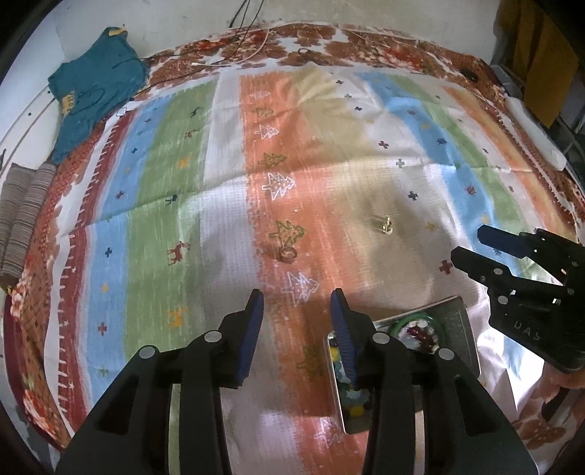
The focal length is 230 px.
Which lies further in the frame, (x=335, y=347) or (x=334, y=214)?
(x=334, y=214)

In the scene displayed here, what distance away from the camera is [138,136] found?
361 mm

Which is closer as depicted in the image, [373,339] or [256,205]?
[373,339]

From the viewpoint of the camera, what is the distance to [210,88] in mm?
423

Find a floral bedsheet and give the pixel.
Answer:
(322, 48)

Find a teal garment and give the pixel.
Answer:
(95, 91)

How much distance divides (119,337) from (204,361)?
0.795 feet

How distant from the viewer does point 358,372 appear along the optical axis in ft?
0.223

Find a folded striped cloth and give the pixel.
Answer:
[22,219]

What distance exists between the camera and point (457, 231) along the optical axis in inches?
10.72

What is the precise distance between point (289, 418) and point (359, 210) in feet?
0.856

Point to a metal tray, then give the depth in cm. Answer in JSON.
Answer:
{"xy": [457, 329], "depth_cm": 17.0}

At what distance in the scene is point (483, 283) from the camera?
11.3cm

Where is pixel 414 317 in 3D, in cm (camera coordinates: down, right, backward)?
(8.2, 12.7, -20.9)

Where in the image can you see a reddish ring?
(288, 254)

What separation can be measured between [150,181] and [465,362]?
481mm

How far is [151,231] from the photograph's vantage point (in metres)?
0.261

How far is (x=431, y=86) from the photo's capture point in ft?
1.628

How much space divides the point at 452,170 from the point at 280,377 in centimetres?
41.9

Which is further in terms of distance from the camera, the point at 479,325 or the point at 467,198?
the point at 467,198

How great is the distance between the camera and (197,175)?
0.303m

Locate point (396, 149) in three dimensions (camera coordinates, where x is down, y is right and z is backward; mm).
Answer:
(-158, 171, -336)

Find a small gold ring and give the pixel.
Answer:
(387,225)
